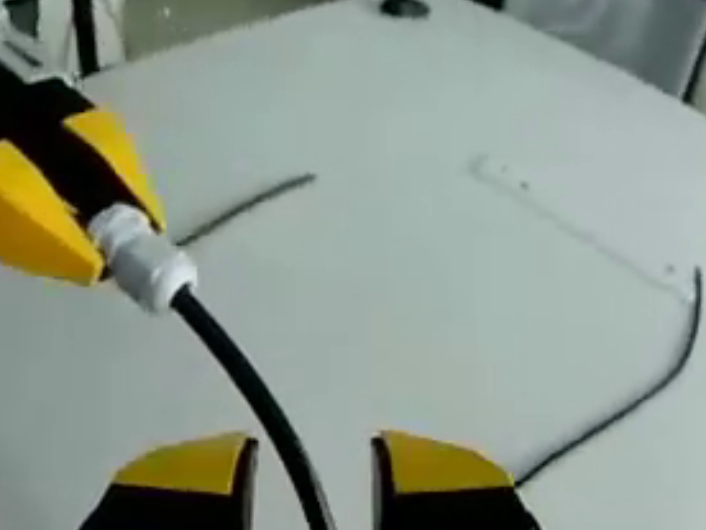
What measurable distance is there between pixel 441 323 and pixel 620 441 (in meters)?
0.184

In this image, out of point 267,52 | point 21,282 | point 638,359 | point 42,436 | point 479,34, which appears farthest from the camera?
point 479,34

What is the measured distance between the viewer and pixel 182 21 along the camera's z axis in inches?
97.63

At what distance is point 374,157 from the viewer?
594mm

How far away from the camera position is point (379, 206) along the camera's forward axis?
537 mm

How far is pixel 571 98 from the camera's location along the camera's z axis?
2.674 ft

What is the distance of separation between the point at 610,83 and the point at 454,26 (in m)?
0.326

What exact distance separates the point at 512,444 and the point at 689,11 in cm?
98.8

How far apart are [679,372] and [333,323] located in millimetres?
331

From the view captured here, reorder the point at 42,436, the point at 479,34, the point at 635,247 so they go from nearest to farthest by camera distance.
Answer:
the point at 42,436
the point at 635,247
the point at 479,34

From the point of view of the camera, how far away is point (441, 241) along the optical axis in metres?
0.516

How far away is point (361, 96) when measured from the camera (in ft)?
2.266

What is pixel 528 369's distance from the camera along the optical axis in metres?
0.426

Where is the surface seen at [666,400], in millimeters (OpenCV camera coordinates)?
(280, 131, 418)

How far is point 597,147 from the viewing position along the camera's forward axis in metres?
0.711

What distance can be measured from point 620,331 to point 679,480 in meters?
0.159

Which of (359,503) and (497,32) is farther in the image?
(497,32)

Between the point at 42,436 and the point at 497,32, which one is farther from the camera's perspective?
the point at 497,32

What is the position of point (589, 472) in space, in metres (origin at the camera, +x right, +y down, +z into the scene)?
(0.180, 0.162, 0.364)

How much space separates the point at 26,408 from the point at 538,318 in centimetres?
41.6

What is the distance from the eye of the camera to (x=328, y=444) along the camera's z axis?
0.354 metres

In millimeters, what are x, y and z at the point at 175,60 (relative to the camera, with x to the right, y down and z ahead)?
(-247, -282, 686)

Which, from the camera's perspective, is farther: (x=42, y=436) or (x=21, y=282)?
(x=21, y=282)
